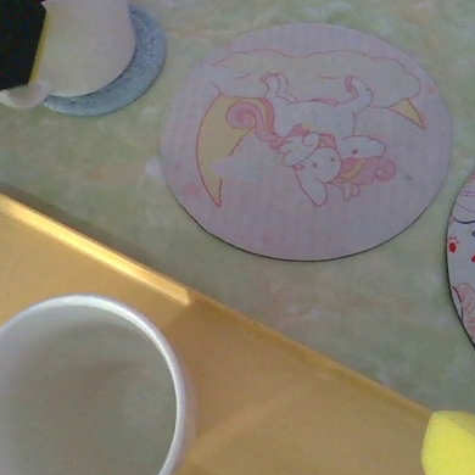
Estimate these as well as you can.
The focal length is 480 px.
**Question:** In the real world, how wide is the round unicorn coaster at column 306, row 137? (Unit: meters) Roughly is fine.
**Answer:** around 0.18 meters

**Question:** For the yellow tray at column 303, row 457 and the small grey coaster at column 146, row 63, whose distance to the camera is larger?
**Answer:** the small grey coaster

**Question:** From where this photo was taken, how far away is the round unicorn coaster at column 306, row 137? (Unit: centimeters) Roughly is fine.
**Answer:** around 30 centimeters

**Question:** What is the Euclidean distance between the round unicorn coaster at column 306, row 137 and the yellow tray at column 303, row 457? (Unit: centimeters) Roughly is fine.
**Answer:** around 19 centimeters

